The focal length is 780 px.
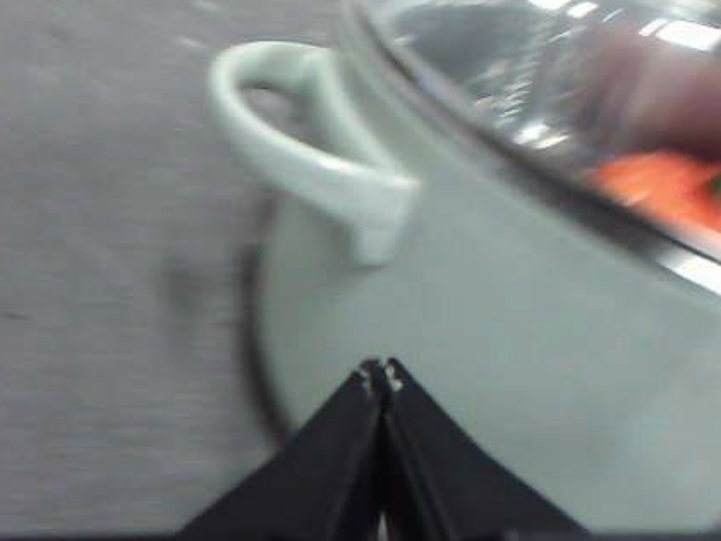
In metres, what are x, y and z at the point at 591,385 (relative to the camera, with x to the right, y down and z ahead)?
(0.047, 0.023, 0.159)

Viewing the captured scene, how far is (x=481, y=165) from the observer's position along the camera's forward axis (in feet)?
0.519

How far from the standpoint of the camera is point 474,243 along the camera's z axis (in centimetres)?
16.3

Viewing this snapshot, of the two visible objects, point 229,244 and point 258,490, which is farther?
point 229,244

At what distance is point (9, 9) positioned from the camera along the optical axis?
0.464 m

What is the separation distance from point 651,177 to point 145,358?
183 mm

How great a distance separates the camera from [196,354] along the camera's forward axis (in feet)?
0.928

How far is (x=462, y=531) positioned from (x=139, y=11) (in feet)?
1.640

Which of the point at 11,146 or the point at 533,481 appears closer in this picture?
the point at 533,481

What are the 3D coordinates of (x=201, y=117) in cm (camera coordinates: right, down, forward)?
(-8.6, -8.3, 42.0)

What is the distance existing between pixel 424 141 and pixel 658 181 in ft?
0.391

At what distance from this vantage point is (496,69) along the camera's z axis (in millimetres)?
309

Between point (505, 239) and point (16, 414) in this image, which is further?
point (16, 414)

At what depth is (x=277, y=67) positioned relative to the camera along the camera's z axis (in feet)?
0.715

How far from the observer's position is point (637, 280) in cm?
14.6

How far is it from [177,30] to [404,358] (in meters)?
0.383

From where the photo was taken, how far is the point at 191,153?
38.8 cm

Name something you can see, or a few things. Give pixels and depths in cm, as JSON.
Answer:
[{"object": "pumpkin", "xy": [702, 198], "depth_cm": 25.1}]
